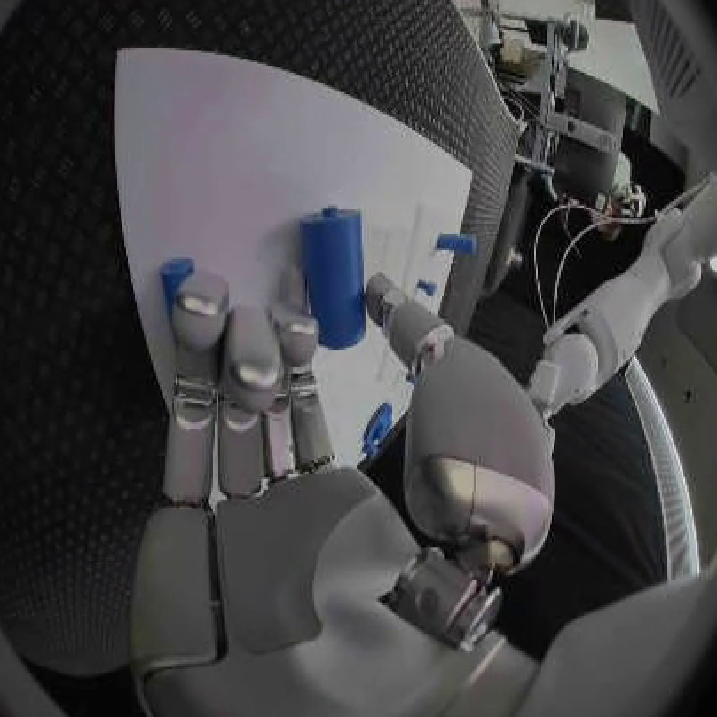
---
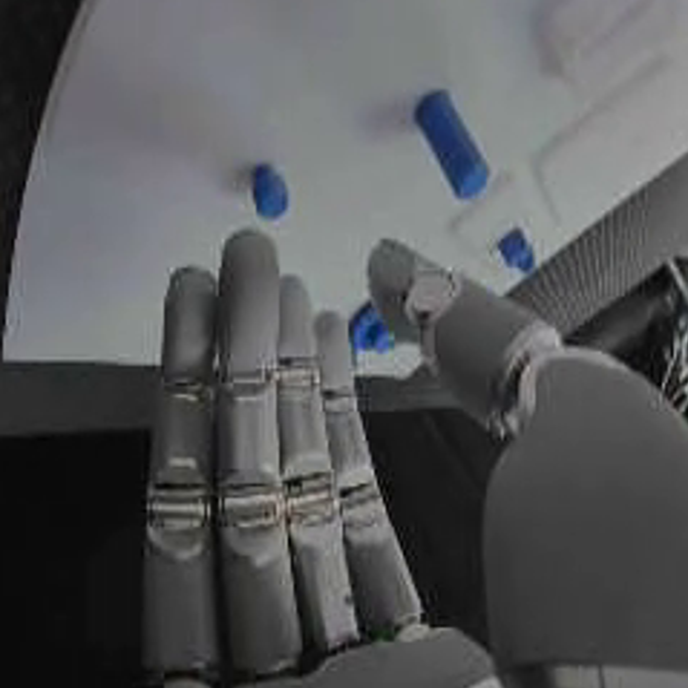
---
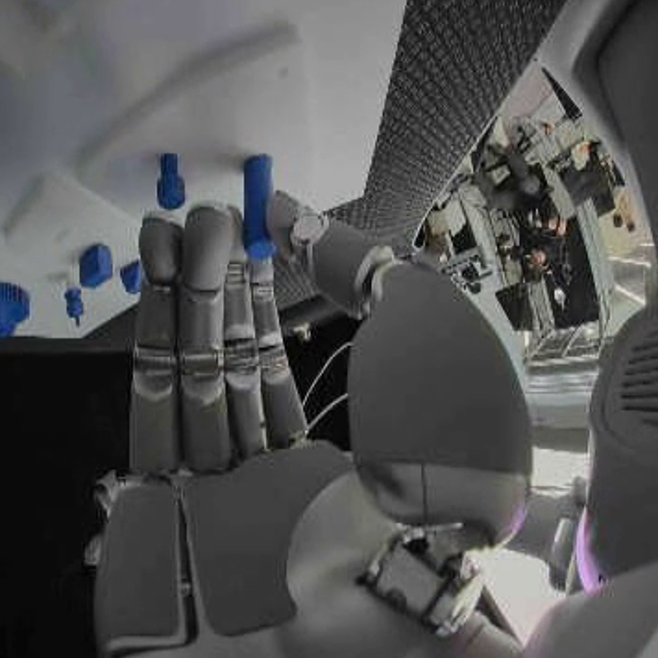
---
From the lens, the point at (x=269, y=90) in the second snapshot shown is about 140 mm away.
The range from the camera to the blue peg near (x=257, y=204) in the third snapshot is 111 mm.
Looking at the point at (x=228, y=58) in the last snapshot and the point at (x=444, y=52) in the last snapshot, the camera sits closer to the point at (x=228, y=58) in the last snapshot.
